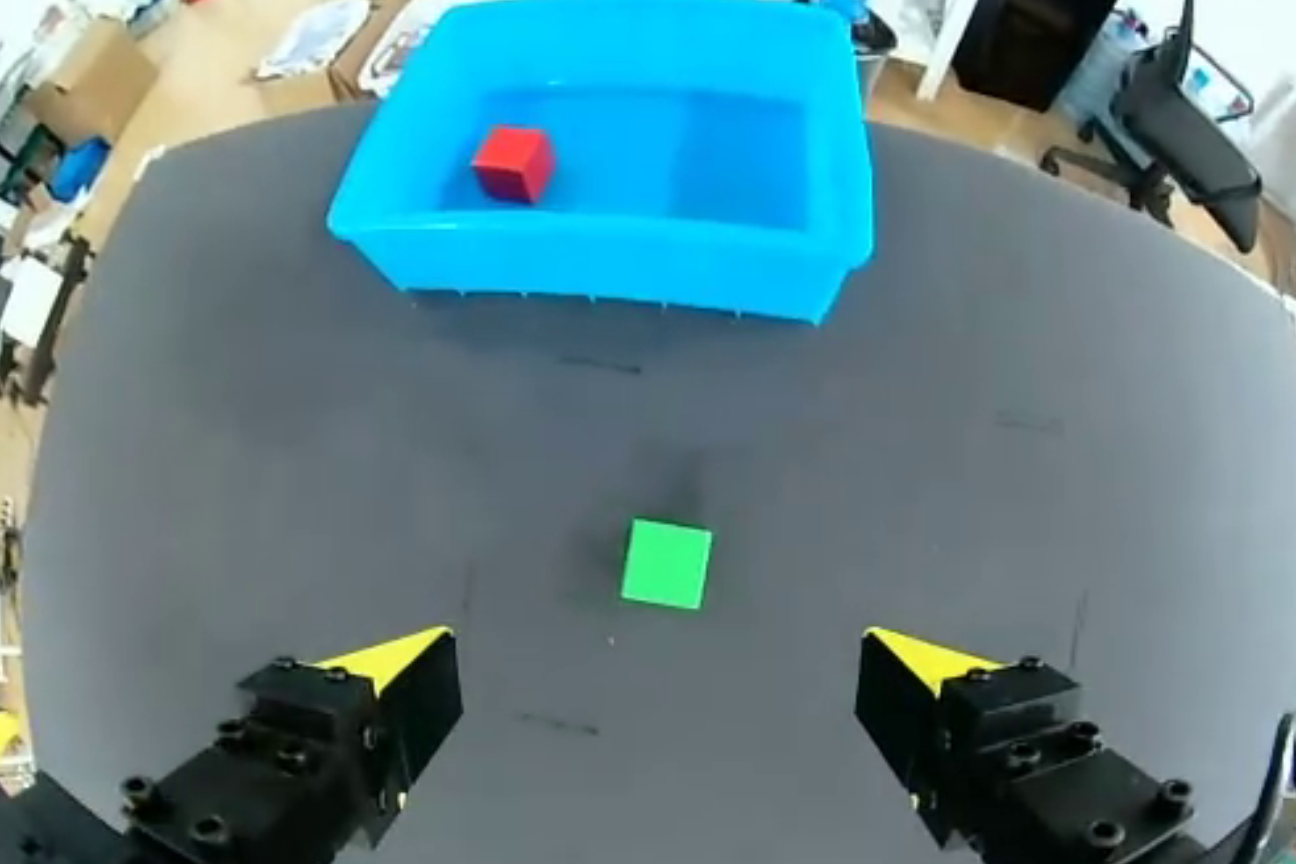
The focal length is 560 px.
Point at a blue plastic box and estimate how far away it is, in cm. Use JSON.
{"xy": [612, 264], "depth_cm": 21.9}
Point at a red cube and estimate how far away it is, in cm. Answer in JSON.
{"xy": [509, 162], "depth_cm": 23.9}
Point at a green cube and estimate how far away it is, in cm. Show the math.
Location: (667, 565)
Edge pixels: (624, 558), (707, 572)
Apparent size = √((707 - 624)² + (572 - 558)²) = 84 px
True size ≈ 3.0 cm
Depth = focal length × true size / apparent size = 560 × 3.0 / 84 = 20.0 cm
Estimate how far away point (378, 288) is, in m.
0.257
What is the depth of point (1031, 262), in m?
0.260
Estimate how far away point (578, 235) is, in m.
0.193
